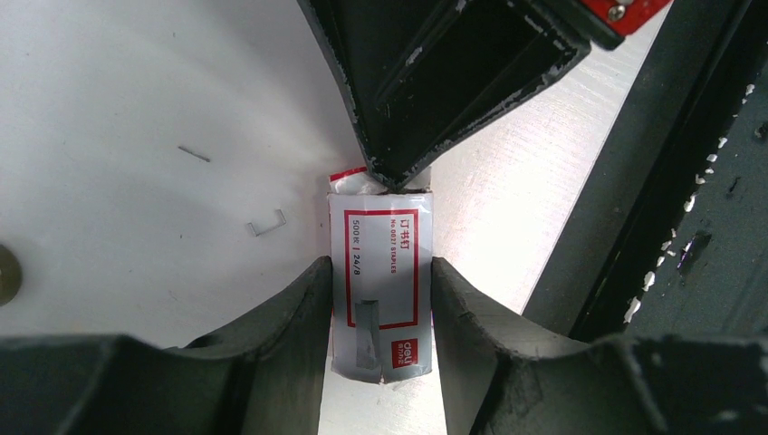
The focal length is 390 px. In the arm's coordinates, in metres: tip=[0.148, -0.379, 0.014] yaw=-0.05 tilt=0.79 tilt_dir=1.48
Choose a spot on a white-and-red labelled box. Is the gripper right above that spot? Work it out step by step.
White-and-red labelled box: at (379, 222)
Going straight down, the gripper lands at: (381, 266)
Error right in the image: about -0.001 m
Error up in the image: about 0.018 m
Image right, in the arm's axes = (cos(yaw), sin(yaw)) = (cos(-0.05), sin(-0.05)) = (0.999, -0.050)
Image up, in the arm's axes = (-sin(yaw), cos(yaw)) = (0.050, 0.999)
Move = error right * image right + error up * image up = -0.001 * (0.999, -0.050) + 0.018 * (0.050, 0.999) = (0.000, 0.018) m
Goal = tip + move = (0.148, -0.379) + (0.000, 0.018) = (0.148, -0.361) m
Length of the move = sqrt(0.000^2 + 0.018^2) = 0.018 m
Lined up (within 0.02 m)? 0.018 < 0.02, so yes
